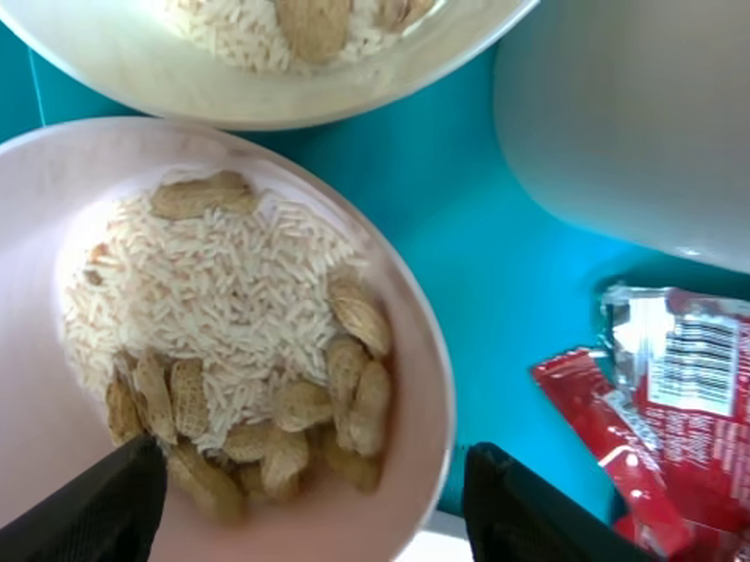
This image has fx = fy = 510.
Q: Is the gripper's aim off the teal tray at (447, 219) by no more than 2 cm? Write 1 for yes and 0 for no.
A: 0
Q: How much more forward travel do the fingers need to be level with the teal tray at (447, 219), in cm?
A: 5.6
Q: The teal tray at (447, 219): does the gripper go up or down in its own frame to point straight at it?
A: up
